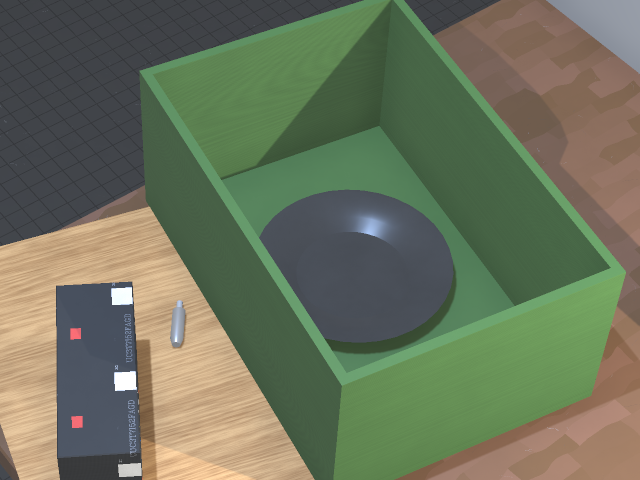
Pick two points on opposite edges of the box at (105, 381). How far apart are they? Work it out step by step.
Real size: about 6.5 cm
Edge pixels: (57, 384), (137, 380)
Apparent size = sqrt((137 - 57)^2 + (384 - 380)^2) = 80 px
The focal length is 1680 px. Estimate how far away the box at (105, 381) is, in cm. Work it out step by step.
Depth = focal length * real size / apparent size = 1680 * 6.5 / 80 = 136.5 cm
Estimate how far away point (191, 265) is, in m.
1.53
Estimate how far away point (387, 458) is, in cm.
137.8
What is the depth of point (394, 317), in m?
1.51
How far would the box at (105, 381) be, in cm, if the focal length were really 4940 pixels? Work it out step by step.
Depth = focal length * real size / apparent size = 4940 * 6.5 / 80 = 401.4 cm
